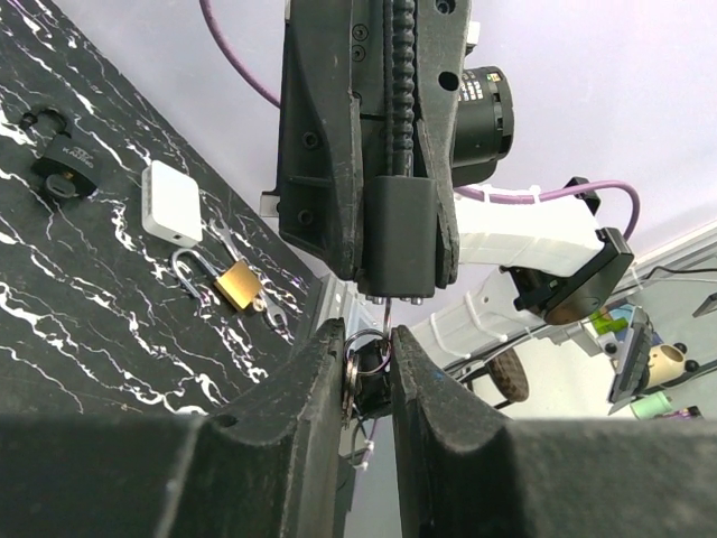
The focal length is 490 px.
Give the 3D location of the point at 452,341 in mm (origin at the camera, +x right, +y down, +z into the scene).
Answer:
(110, 85, 564)

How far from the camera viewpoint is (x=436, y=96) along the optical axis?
0.166 m

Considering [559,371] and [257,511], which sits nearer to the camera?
[257,511]

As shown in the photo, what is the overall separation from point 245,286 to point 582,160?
1.777 ft

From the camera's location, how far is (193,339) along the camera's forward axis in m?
0.559

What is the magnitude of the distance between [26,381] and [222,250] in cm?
31.9

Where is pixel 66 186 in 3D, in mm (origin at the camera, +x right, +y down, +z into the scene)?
(-296, -83, 498)

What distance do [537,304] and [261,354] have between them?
35.7cm

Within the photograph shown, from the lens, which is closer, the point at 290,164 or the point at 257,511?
the point at 257,511

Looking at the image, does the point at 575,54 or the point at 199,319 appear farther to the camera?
the point at 575,54

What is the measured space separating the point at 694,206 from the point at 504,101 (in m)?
0.675

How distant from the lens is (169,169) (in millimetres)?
639

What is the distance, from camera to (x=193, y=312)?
0.579 metres

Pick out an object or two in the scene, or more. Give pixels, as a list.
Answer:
- key ring (365, 358)

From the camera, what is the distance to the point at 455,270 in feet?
0.429

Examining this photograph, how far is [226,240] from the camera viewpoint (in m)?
0.702

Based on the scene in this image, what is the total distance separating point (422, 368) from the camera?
0.336 ft

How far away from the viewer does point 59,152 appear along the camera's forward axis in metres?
0.500
